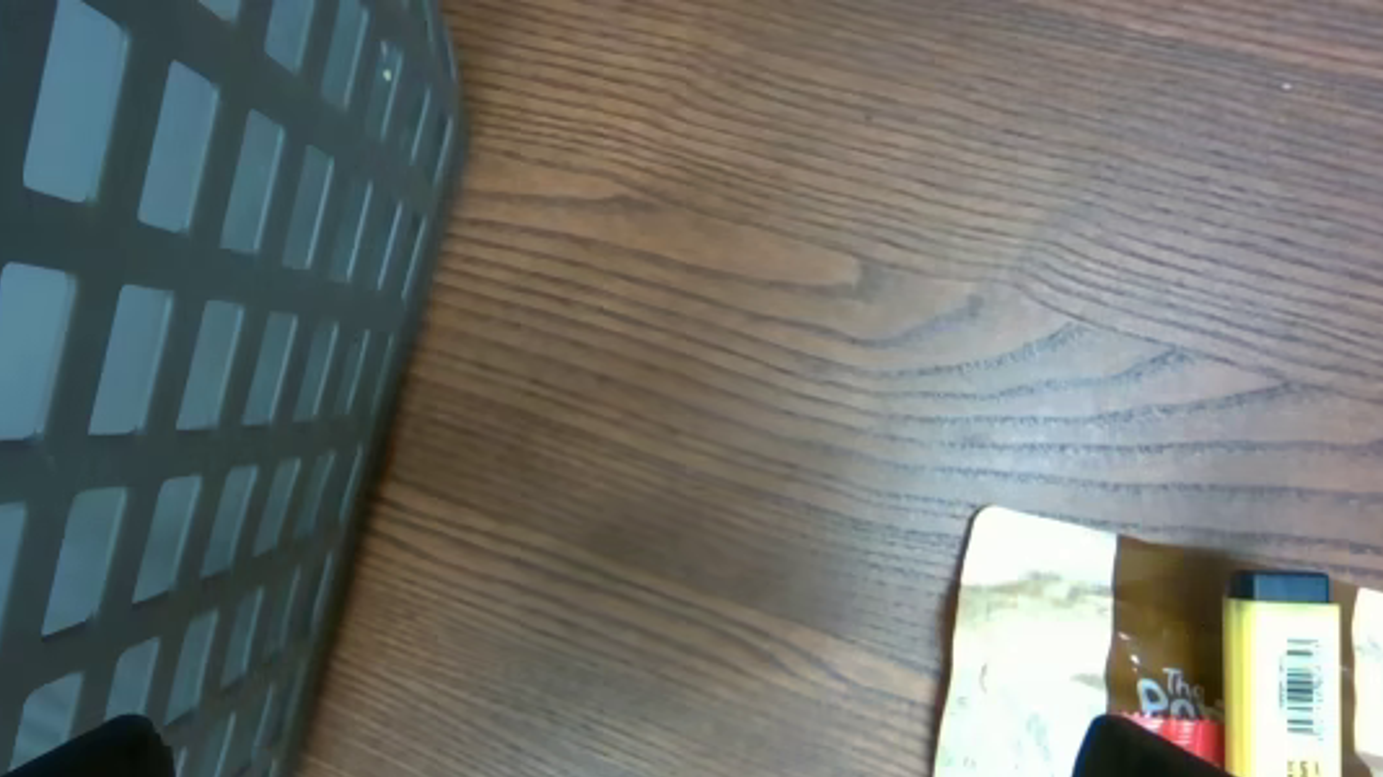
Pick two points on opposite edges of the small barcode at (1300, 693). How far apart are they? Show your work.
True size ≈ 2.5 cm
Edge pixels: (1300, 641), (1300, 734)
Size in the image = 734 − 641 = 93 px
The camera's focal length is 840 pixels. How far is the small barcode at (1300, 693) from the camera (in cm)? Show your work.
Depth = focal length × true size ÷ size in the image = 840 × 2.5 ÷ 93 = 22.6 cm
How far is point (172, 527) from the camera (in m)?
0.17
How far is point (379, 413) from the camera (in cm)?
27.4
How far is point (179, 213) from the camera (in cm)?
14.3
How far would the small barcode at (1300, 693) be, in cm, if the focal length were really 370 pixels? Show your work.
Depth = focal length × true size ÷ size in the image = 370 × 2.5 ÷ 93 = 9.9 cm
